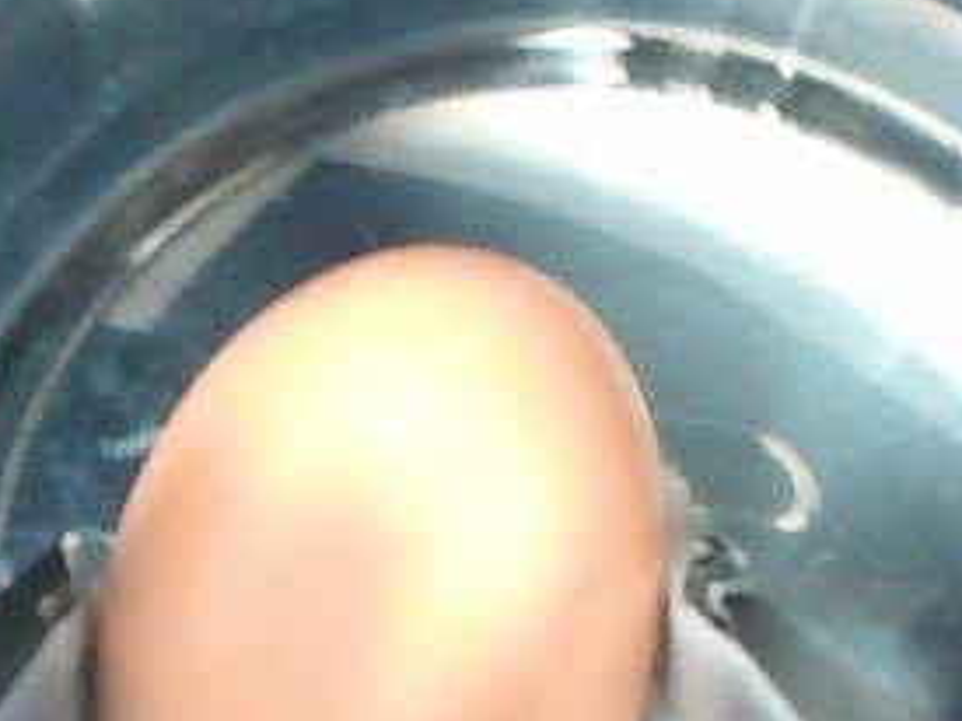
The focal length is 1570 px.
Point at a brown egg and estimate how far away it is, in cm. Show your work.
Position in the image: (376, 638)
Edge pixels: (120, 533), (641, 707)
Apparent size = √((641 − 120)² + (707 − 533)²) = 549 px
Physical size ≈ 4.1 cm
Depth = focal length × physical size ÷ apparent size = 1570 × 4.1 ÷ 549 = 11.7 cm
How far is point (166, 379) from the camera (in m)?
0.18
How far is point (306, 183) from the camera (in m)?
0.19
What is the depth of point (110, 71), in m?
0.17
